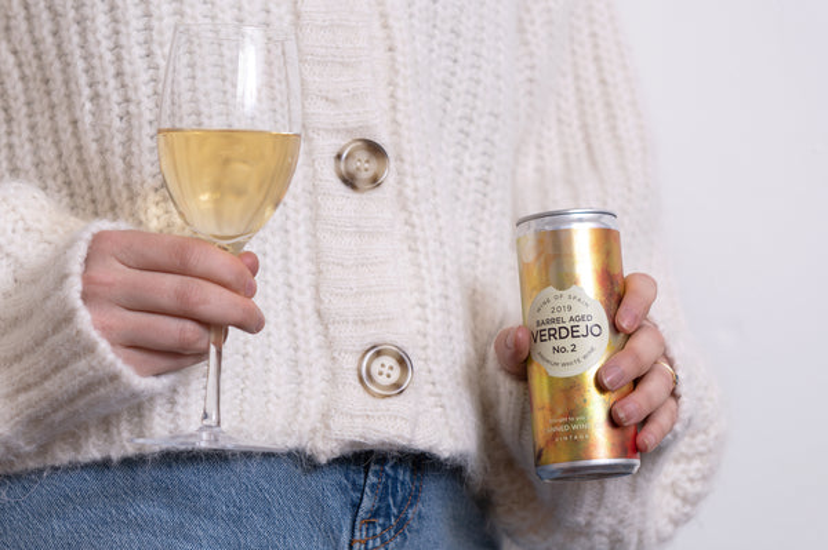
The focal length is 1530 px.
The can lid located at (566, 214) lies at roughly 789 millimetres from the camera.
The distance separating the wine can located at (574, 343) and the wine glass base located at (203, 441) is roughly 198 millimetres.
In this image, the depth of the wine can located at (574, 343) is roughly 786 millimetres.
The real-world distance between the wine glass located at (225, 157) and the can lid located at (566, 214) is approximately 184 millimetres.
The distance from the camera to the spot at (330, 440) is 822 millimetres.
Of the pair the spot at (348, 461) and the wine glass base located at (203, 441), the one farther out is the spot at (348, 461).
